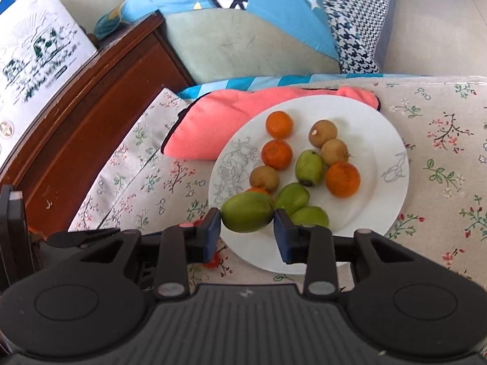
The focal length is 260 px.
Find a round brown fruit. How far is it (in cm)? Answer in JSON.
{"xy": [322, 131], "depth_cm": 24.3}
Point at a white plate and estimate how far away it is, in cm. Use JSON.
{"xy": [374, 144], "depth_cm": 23.2}
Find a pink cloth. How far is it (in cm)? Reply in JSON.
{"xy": [217, 114], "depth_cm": 35.1}
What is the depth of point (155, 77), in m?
0.471
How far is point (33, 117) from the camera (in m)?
0.325
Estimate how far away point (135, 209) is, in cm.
34.1
